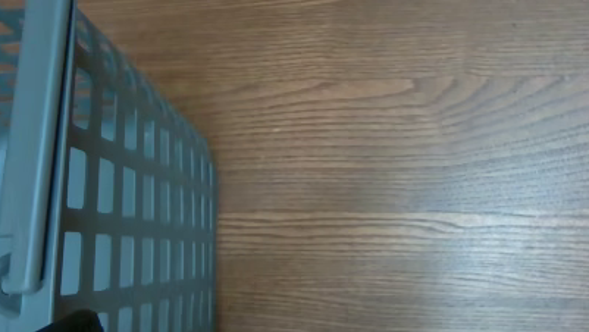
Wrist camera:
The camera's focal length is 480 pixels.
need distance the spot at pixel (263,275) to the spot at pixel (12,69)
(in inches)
9.9 in.

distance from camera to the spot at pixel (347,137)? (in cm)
43.9 cm.

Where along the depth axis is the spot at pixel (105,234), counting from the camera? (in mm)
237 mm.

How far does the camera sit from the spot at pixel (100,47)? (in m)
0.250 m.

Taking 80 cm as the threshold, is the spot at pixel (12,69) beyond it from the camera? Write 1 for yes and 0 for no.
0

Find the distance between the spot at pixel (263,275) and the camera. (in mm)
435 mm.

